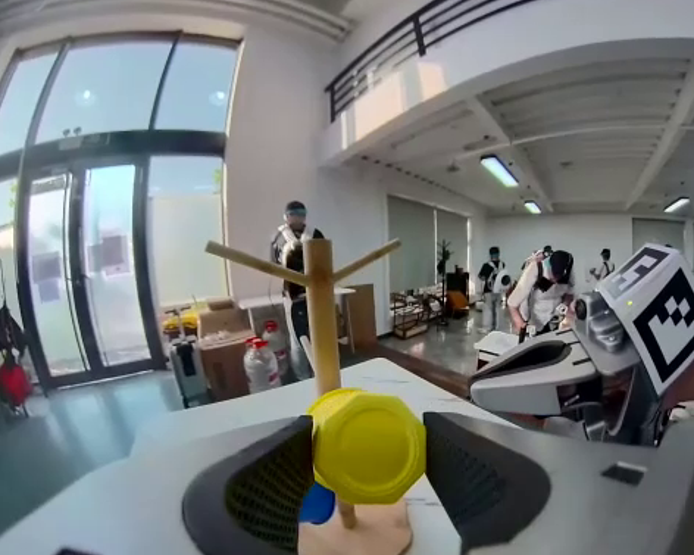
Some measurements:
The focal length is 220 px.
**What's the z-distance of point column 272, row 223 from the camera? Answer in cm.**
261.7 centimetres.

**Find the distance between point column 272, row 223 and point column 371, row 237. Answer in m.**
1.532 metres.

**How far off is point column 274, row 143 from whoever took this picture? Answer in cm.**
255.8 centimetres.

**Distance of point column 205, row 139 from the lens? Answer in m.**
2.262 metres.

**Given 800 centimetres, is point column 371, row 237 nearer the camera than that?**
Yes.

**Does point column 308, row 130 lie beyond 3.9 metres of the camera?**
No.

